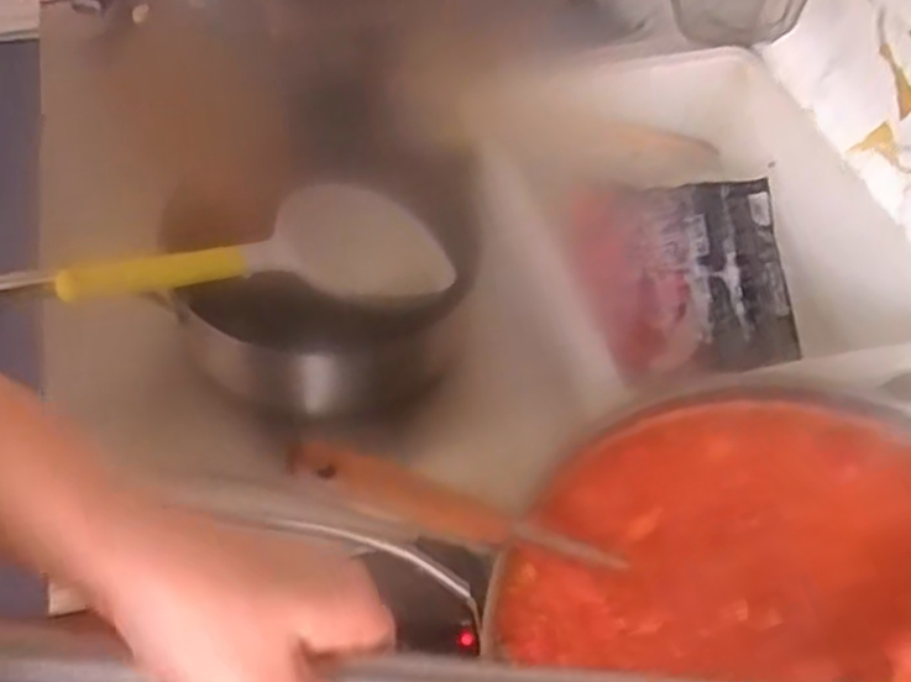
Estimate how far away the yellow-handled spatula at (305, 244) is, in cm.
61.2
